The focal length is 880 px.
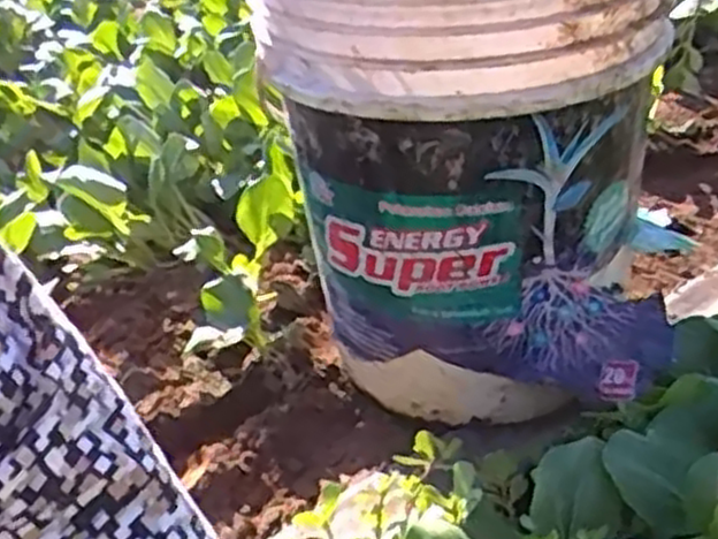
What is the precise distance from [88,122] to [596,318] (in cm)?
78.4

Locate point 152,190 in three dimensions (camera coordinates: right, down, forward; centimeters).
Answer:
(-22.6, -8.7, 97.9)

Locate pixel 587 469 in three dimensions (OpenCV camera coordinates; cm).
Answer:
(13.7, 11.9, 52.2)

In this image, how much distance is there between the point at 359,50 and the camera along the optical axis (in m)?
0.565

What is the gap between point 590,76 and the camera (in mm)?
567

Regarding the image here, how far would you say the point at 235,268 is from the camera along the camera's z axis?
83.7 cm

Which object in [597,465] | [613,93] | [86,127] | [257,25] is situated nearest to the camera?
[597,465]

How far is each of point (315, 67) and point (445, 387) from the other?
27.5cm

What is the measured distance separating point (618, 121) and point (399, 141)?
0.512ft

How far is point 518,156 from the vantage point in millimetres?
571

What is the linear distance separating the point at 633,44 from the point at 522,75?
0.086 metres

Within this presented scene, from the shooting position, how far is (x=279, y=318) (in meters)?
0.882

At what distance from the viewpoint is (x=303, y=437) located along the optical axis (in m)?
0.754

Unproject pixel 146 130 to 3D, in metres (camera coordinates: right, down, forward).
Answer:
(-0.246, -0.162, 1.032)

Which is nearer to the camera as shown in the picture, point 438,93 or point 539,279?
point 438,93

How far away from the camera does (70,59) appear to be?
4.568 ft

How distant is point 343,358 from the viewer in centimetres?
80.0

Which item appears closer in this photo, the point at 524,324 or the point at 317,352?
the point at 524,324

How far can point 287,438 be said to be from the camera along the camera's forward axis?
75.3 centimetres

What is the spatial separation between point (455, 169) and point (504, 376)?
7.57 inches

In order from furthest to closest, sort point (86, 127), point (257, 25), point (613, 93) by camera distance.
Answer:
point (86, 127) → point (257, 25) → point (613, 93)

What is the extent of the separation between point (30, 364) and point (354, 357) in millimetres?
510

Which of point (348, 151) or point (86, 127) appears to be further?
point (86, 127)
